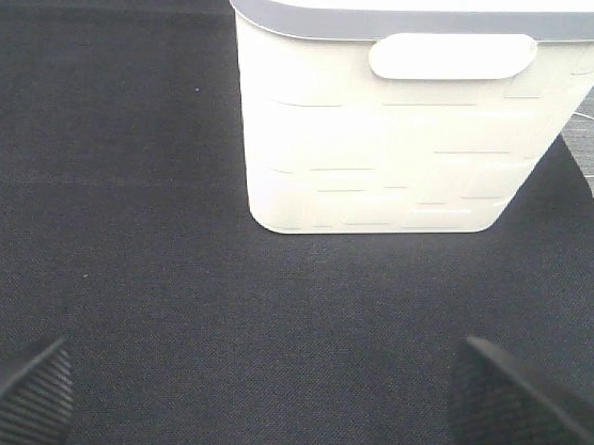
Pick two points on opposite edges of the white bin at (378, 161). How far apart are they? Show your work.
Physical span ~ 21.4 cm
Edge pixels: (243, 116), (569, 116)
Apparent span = 569 - 243 = 326 px
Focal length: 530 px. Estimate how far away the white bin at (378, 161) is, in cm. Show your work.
Depth = focal length * physical span / apparent span = 530 * 21.4 / 326 = 34.8 cm
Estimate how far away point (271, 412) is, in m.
0.36
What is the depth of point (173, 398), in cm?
36.2
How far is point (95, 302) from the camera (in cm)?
40.4
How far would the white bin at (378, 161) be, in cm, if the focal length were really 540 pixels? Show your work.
Depth = focal length * physical span / apparent span = 540 * 21.4 / 326 = 35.4 cm
